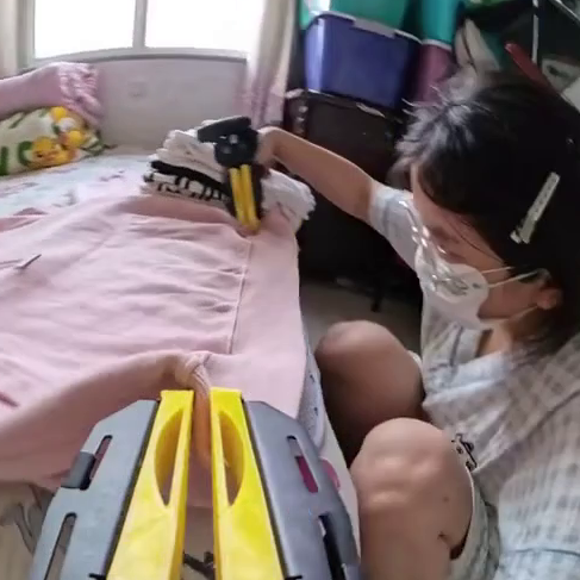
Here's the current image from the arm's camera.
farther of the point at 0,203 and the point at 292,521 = the point at 0,203
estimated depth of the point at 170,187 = 74 centimeters
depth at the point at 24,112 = 126 centimeters
